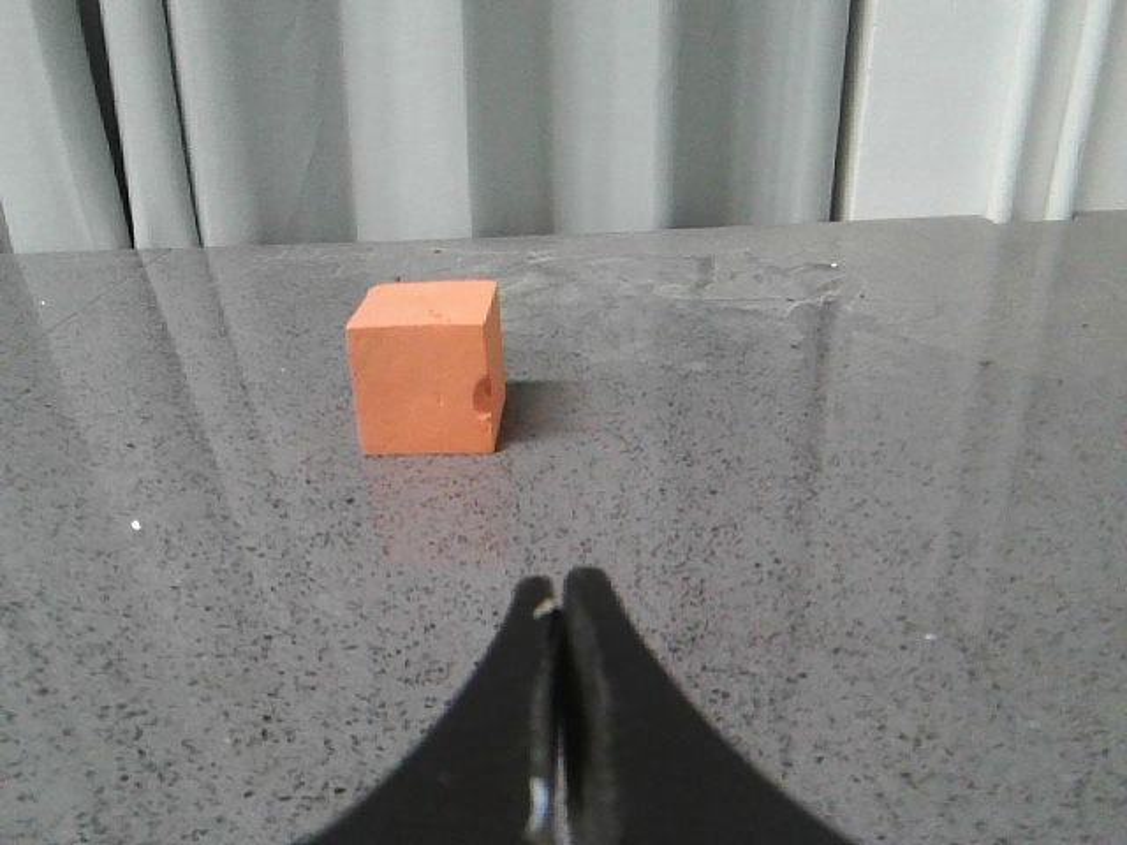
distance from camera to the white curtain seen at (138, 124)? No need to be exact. 27 inches
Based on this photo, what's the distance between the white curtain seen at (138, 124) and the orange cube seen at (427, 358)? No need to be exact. 18 inches
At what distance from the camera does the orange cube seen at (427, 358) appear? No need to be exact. 14 inches
